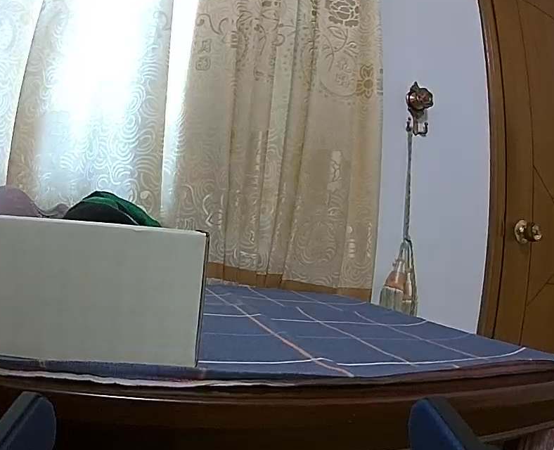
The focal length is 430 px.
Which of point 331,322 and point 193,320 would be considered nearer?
point 193,320

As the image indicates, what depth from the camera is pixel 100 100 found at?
0.72 metres

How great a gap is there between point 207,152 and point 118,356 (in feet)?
1.88

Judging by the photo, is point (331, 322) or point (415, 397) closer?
point (415, 397)

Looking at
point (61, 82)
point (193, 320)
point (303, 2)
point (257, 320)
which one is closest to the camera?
point (193, 320)

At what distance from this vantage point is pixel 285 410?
0.23 m

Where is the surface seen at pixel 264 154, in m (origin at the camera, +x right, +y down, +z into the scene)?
(-0.022, -0.134, 0.813)

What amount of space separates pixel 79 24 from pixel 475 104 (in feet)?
3.10

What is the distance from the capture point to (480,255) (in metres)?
1.00

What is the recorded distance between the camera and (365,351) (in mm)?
354

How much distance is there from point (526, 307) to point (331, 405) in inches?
41.70

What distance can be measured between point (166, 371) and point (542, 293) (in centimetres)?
118.5

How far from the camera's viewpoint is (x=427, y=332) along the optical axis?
1.592ft

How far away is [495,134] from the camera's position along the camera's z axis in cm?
102.9

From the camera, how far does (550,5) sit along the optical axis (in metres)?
1.16

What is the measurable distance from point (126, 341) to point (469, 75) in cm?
109.3

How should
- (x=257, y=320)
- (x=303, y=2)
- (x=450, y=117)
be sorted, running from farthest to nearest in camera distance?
(x=450, y=117), (x=303, y=2), (x=257, y=320)

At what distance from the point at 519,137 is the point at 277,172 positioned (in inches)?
29.00

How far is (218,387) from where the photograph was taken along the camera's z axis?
230mm

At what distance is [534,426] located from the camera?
12.12 inches

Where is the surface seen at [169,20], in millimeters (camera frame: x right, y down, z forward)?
(-194, -398, 746)

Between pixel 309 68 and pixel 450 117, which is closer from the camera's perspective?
pixel 309 68

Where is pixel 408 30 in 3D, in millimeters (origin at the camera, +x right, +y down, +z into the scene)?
(333, -488, 967)
